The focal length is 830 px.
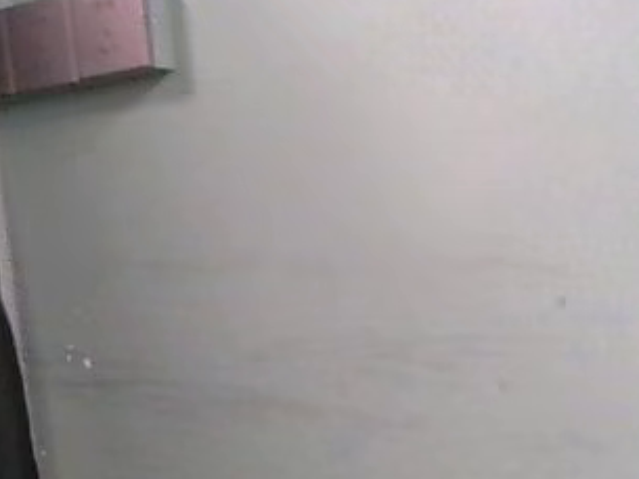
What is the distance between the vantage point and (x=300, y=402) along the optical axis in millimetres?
784

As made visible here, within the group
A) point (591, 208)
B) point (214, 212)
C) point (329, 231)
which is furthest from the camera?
point (214, 212)

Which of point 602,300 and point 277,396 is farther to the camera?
point 277,396

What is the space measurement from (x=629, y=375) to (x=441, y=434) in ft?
0.536

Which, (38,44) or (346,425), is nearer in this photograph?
(346,425)

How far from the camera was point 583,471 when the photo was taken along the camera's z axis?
2.236ft

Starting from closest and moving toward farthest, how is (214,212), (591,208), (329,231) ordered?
(591,208) → (329,231) → (214,212)

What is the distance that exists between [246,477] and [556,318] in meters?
0.345

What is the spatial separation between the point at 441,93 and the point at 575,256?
0.169 m

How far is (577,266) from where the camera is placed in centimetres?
67.1

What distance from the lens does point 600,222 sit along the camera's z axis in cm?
66.1

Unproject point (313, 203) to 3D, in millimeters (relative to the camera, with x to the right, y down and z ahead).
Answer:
(-7, -31, 759)

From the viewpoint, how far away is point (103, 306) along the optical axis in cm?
87.3

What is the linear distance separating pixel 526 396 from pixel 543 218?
0.147 meters

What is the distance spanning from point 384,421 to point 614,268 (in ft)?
0.776

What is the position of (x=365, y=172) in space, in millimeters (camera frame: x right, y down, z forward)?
(38, -57, 736)

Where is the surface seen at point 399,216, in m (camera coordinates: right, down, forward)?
(0.067, -0.018, 0.727)

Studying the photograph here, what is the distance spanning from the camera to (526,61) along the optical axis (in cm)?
67.3

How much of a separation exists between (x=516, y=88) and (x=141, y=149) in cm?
36.5

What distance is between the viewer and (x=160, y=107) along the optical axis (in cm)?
81.6

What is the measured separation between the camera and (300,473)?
0.791 m

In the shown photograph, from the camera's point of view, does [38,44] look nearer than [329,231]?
No

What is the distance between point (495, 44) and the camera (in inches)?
26.85
